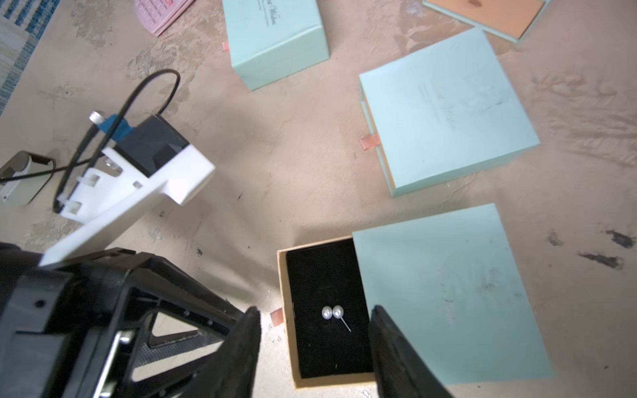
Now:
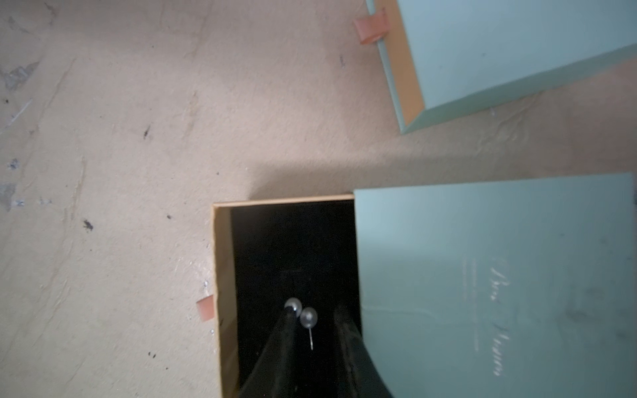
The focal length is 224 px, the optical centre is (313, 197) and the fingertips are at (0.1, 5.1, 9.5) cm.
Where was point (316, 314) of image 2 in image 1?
[342, 309]
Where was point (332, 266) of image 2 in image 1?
[348, 281]
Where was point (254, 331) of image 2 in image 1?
[305, 329]
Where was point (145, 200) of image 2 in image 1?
[236, 237]
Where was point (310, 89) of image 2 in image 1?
[336, 172]
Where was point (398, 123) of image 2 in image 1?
[389, 191]
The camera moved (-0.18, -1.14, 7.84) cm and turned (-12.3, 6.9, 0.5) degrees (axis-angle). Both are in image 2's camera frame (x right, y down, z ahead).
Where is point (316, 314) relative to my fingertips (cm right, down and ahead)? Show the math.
Match in image 1: (342, 309)
Lens distortion: small
Corrected for the turn = (342, 309) rotated by (12.3, -6.9, -0.5) degrees = (314, 253)
Shift in y = 253 - 314 = -61 px
Pixels from centre = 253 - 197 = 56 px
Depth = (focal length * move down - pixels from centre * move ahead) / shift = (224 * (-1.14) - 56 * 7.84) / (-61) = (-255.36 - 439.04) / (-61) = -694.4 / (-61) = 11.4 cm
Right of the camera ~ 0.1 cm
Down from the camera ~ 5.5 cm
Offset = (right, down, depth) - fingertips = (0.1, 5.5, 11.4) - (0.1, 5.1, 9.5) = (0.0, 0.4, 1.9) cm
If I closed now, would that point be between the fingertips? maybe
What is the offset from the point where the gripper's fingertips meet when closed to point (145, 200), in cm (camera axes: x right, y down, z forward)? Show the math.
Match in image 1: (236, 237)
Lens distortion: small
Corrected for the turn = (236, 237) rotated by (12.3, -6.9, -0.5) degrees = (206, 190)
Shift in x = 206 - 145 = 61 px
Pixels from centre = 206 - 313 = -107 px
Depth = (focal length * move right - pixels from centre * move ahead) / shift = (224 * (-0.18) - (-107) * 7.84) / 61 = (-40.32 - (-838.88)) / 61 = 798.56 / 61 = 13.1 cm
Right of the camera = (x - centre x) * depth / focal length = (145 - 313) * 13.1 / 224 = -9.8 cm
Down from the camera = (y - centre y) * depth / focal length = (200 - 197) * 13.1 / 224 = 0.2 cm
Offset = (right, down, depth) - fingertips = (-9.8, 0.2, 13.1) - (0.1, 5.1, 9.5) = (-9.9, -4.9, 3.6) cm
If I closed now, would that point be between the fingertips? no
